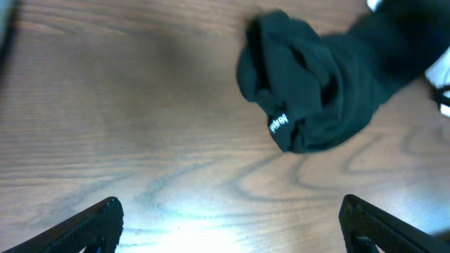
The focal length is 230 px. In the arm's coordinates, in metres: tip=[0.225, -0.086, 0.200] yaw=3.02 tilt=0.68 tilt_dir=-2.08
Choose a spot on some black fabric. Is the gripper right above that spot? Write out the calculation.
Black fabric: at (319, 81)
Going straight down, the gripper lands at: (177, 177)
Gap right in the image: about 0.149 m
Gap up in the image: about 0.114 m
Image right, in the arm's axes = (cos(yaw), sin(yaw)) = (cos(3.02), sin(3.02)) = (-0.993, 0.121)
Image up, in the arm's axes = (-sin(yaw), cos(yaw)) = (-0.121, -0.993)
Move = gap right * image right + gap up * image up = 0.149 * (-0.993, 0.121) + 0.114 * (-0.121, -0.993) = (-0.162, -0.095) m
New position = tip + move = (0.225, -0.086) + (-0.162, -0.095) = (0.063, -0.181) m
Distance to move = sqrt((-0.162)^2 + (-0.095)^2) = 0.188 m
Lined up (within 0.02 m)? 0.188 >= 0.02, so no
